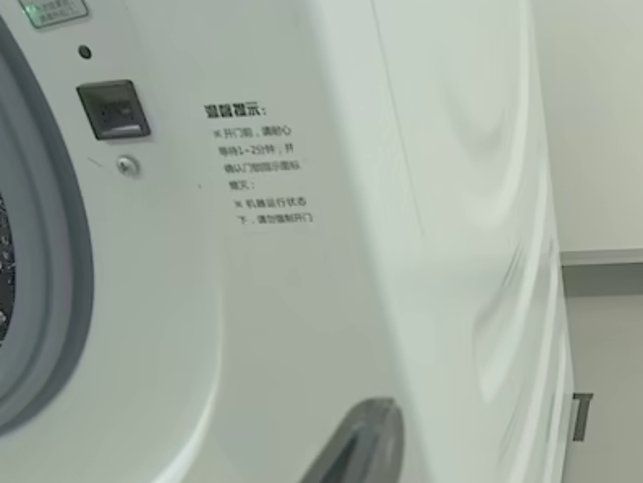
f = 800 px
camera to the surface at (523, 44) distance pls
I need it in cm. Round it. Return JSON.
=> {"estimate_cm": 65}
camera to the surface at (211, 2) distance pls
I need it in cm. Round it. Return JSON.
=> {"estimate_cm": 29}
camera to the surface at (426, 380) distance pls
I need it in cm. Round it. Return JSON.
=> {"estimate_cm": 35}
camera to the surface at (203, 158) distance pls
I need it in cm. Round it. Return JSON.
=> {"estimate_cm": 32}
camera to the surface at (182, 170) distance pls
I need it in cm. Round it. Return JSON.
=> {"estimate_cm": 34}
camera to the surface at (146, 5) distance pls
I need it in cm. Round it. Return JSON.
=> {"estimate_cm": 30}
